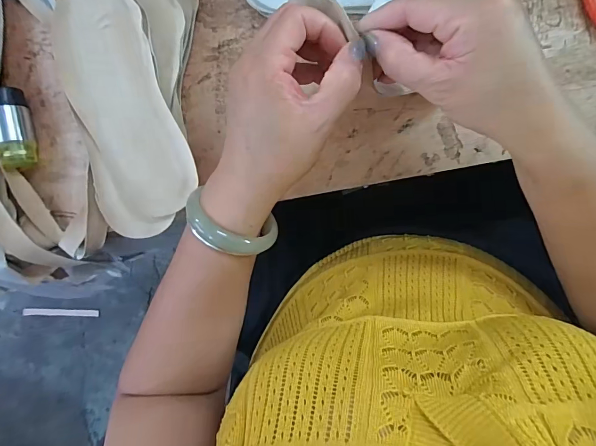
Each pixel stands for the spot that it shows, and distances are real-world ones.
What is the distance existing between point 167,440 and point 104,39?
1.133 ft

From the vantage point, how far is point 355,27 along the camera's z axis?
0.705 feet

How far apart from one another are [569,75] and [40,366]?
1535mm

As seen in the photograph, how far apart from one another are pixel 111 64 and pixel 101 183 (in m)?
0.113

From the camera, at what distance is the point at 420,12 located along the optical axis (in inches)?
7.44

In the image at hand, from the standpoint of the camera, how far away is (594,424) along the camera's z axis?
183 millimetres

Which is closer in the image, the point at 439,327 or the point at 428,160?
the point at 439,327

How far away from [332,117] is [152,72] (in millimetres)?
208

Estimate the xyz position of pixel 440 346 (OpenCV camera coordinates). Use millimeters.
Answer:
(92, 78, 246)

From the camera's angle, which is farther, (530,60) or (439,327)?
(439,327)

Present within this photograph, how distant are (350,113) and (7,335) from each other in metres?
1.417

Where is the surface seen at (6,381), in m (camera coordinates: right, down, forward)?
(-0.971, 0.518, 1.301)

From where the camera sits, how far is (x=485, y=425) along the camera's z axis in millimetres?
191

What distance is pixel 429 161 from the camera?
33.1 cm

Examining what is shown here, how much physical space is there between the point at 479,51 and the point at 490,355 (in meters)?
0.172

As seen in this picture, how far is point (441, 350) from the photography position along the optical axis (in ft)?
0.797

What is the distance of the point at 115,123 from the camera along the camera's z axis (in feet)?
1.106

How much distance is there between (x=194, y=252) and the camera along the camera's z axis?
0.269m

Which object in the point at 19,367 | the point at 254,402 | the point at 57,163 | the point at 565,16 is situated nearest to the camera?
the point at 254,402

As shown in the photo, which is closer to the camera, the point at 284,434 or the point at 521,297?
the point at 284,434

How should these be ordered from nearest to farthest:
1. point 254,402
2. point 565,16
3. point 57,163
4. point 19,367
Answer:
point 254,402 → point 565,16 → point 57,163 → point 19,367

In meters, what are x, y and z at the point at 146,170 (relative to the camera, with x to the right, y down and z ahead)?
(-0.140, -0.051, 0.338)

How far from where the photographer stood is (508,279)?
336mm
